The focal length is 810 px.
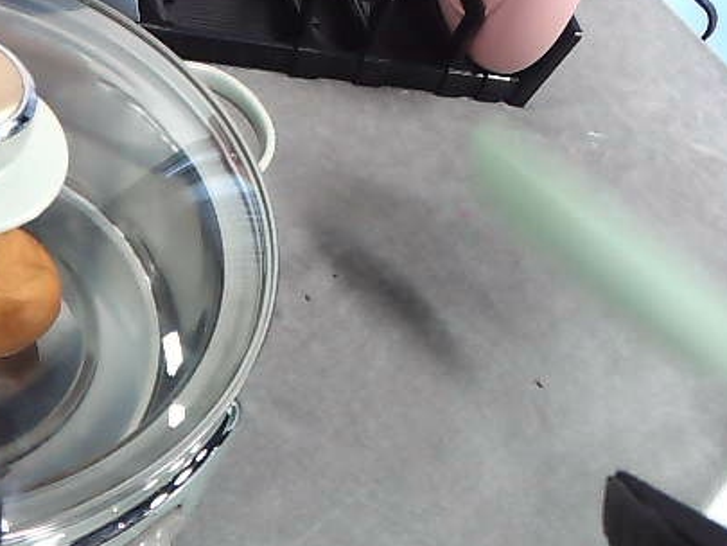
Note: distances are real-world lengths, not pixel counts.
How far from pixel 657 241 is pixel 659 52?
0.272 m

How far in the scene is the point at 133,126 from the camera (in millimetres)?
364

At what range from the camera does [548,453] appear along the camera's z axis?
0.509m

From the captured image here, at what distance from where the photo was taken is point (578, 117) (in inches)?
28.80

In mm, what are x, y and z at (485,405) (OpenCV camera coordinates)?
(76, 82, 508)

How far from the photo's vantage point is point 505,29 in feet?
1.955

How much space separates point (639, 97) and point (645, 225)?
16.7 cm

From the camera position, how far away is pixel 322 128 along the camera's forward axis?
1.918ft

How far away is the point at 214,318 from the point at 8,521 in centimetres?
21.1

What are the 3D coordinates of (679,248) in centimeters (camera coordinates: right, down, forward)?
(25.8, -1.9, 68.9)

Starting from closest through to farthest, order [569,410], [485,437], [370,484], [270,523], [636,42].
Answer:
[270,523], [370,484], [485,437], [569,410], [636,42]

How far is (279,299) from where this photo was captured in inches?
19.09

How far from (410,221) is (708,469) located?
0.261 metres

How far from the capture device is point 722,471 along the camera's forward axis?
56.8cm

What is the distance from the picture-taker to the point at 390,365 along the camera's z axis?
0.494m

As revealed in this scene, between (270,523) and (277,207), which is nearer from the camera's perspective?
(270,523)

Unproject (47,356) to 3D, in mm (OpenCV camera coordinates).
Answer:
(-146, 38, 368)

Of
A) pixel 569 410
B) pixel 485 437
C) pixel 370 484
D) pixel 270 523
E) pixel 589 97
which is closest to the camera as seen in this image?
pixel 270 523

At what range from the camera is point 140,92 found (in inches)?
14.04

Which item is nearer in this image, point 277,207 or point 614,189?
point 277,207

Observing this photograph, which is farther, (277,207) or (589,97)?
(589,97)

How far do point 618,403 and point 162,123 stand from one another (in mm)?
364
